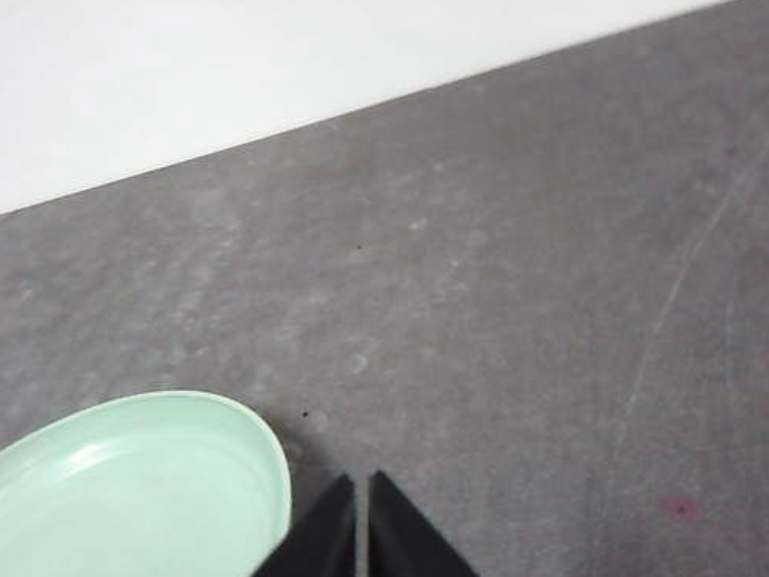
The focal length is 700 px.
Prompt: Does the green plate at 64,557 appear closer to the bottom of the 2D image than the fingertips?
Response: Yes.

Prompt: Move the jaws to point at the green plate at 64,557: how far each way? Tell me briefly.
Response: You'd go 5.1 inches left and 5.3 inches down.

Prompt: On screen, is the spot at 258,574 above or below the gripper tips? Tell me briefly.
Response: In the image, the spot at 258,574 is below the gripper tips.

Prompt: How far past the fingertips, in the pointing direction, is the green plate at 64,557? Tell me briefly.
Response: Something like 5.9 inches.

